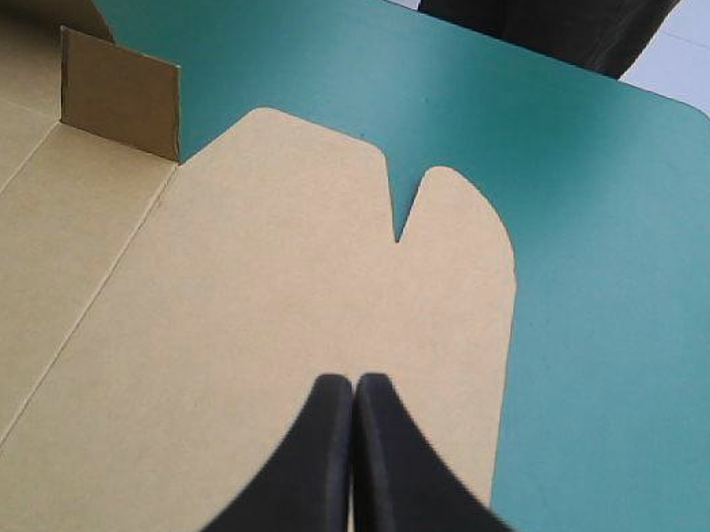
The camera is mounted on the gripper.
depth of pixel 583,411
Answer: Around 18.9 inches
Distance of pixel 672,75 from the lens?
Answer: Around 79.1 inches
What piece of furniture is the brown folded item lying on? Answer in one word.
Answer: Table
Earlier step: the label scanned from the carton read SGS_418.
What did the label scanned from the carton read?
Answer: The scanned label read SGS_418.
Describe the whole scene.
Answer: An unfolded brown cardboard box lies on a teal surface, with a wide flat panel that has rounded corners and a notch in its edge. A small flap stands up at the upper left. Two dark gripper fingers reach in from the bottom, and a dark object is partly visible beyond the surface at the top.
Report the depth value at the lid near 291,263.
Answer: Around 19.4 inches
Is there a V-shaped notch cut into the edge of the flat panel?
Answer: Yes, there is.
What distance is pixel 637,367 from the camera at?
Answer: Around 20.2 inches
